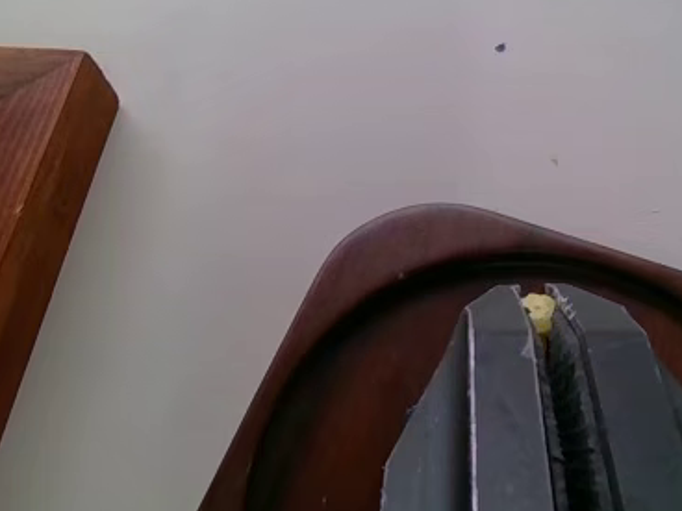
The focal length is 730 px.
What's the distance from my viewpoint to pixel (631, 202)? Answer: 14 centimetres
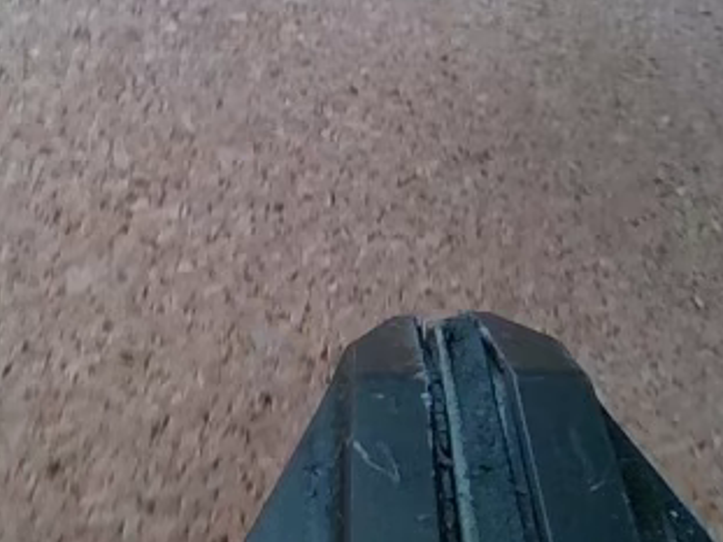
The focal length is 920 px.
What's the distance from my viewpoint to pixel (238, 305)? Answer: 11 centimetres
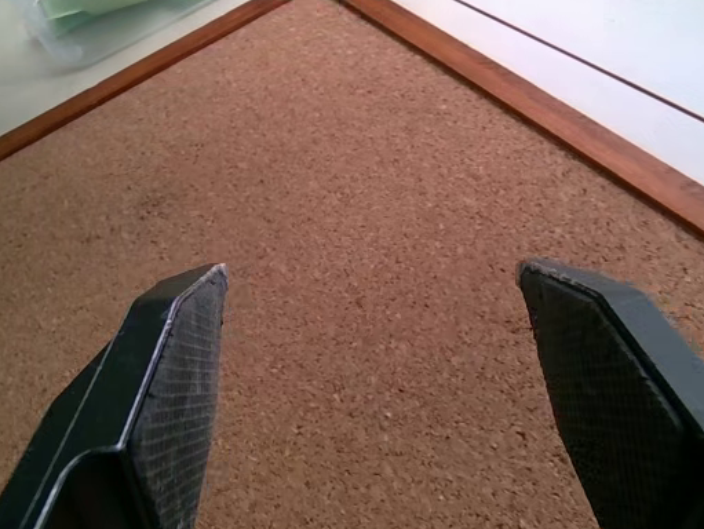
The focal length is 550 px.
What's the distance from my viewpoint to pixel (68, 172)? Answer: 28 centimetres
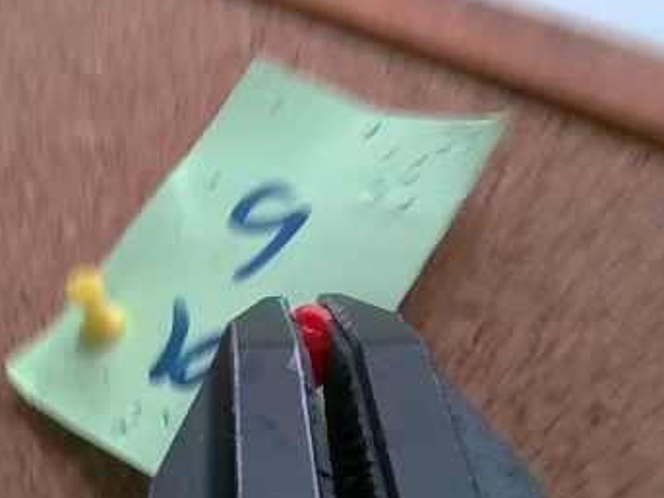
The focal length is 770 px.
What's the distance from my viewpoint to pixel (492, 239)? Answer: 13 centimetres
